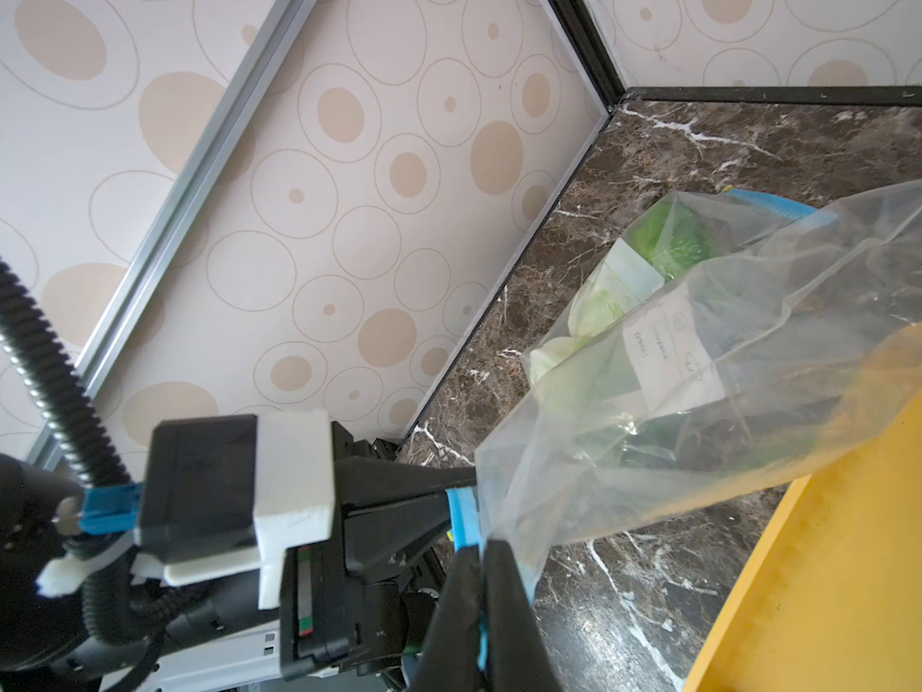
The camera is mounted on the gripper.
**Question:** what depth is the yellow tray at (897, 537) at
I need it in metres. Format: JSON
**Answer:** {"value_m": 0.283}

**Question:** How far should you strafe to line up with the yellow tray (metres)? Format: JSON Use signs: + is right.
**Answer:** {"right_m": 0.303}

